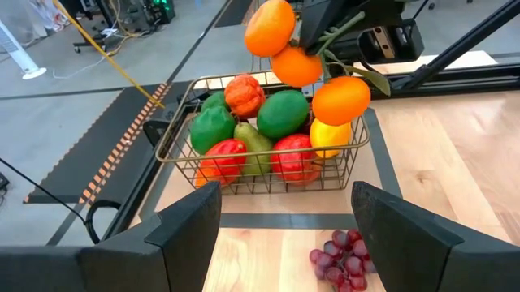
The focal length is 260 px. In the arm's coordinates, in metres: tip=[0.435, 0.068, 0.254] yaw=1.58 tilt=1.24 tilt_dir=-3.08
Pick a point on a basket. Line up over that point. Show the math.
Basket: at (268, 188)
Where the gripper would land: below the picture
Gap right in the picture ≈ -0.039 m
Gap up in the picture ≈ 0.218 m
Picture right, in the arm's axes = (cos(yaw), sin(yaw)) = (cos(1.58), sin(1.58)) = (-0.009, 1.000)
Picture up, in the arm's axes = (-sin(yaw), cos(yaw)) = (-1.000, -0.009)
Move = gap right × picture right + gap up × picture up = -0.039 × (-0.009, 1.000) + 0.218 × (-1.000, -0.009) = (-0.218, -0.041) m
Target = tip + move = (0.435, 0.068) + (-0.218, -0.041) = (0.217, 0.027) m
Distance to move = √((-0.218)² + (-0.041)²) = 0.222 m
Lined up to begin with (within 0.02 m)? 0.222 ≥ 0.02, so no
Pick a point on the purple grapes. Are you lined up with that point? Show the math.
Purple grapes: at (345, 259)
Where the gripper would land: below the picture
Gap right in the picture ≈ 0.051 m
Gap up in the picture ≈ 0.080 m
Picture right, in the arm's axes = (cos(yaw), sin(yaw)) = (cos(1.58), sin(1.58)) = (-0.009, 1.000)
Picture up, in the arm's axes = (-sin(yaw), cos(yaw)) = (-1.000, -0.009)
Move = gap right × picture right + gap up × picture up = 0.051 × (-0.009, 1.000) + 0.080 × (-1.000, -0.009) = (-0.080, 0.050) m
Target = tip + move = (0.435, 0.068) + (-0.080, 0.050) = (0.355, 0.118) m
Distance to move = √((-0.080)² + 0.050²) = 0.094 m
Lined up (within 0.02 m)? 0.094 ≥ 0.02, so no
